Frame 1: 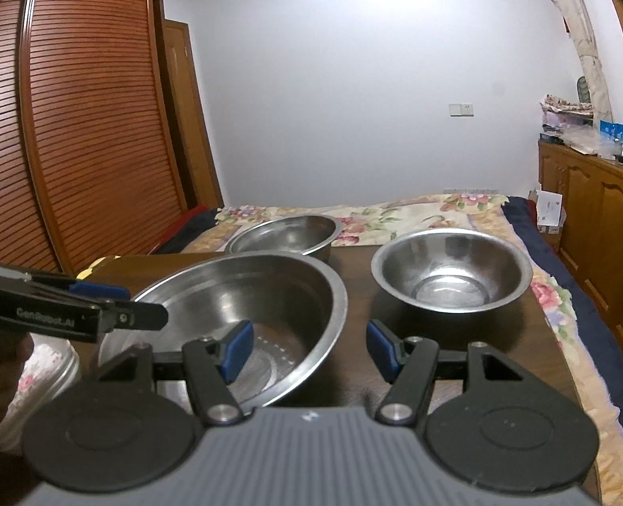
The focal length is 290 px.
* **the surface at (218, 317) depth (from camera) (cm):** 21.8
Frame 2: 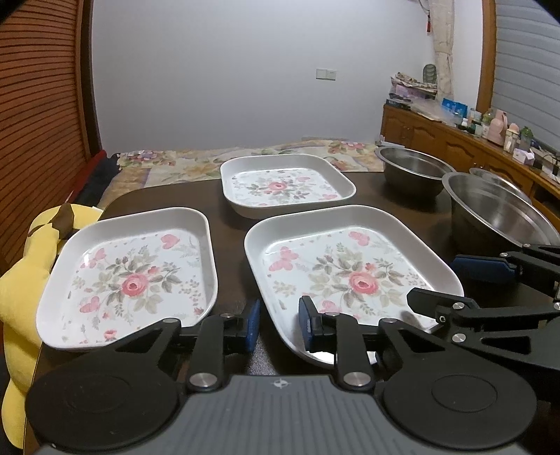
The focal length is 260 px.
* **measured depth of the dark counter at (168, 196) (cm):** 30.1
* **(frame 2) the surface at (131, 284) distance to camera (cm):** 17.8
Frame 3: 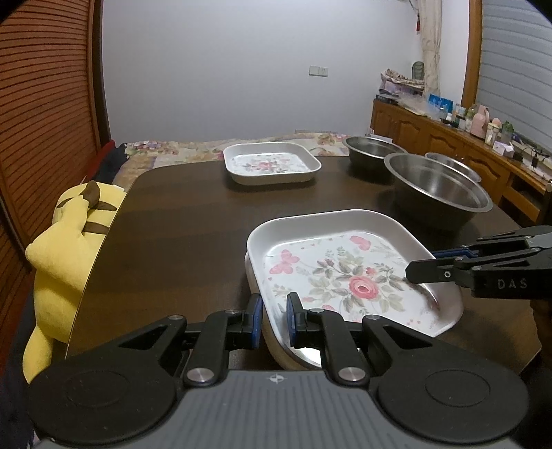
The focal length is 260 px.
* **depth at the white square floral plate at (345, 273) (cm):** 19.3
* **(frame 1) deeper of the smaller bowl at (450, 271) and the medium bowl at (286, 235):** medium bowl
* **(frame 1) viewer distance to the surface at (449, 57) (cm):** 143.6
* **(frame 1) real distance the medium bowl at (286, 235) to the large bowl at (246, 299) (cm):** 14.5
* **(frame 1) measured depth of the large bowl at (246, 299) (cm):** 22.1
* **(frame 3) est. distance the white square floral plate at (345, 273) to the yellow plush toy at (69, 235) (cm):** 43.9
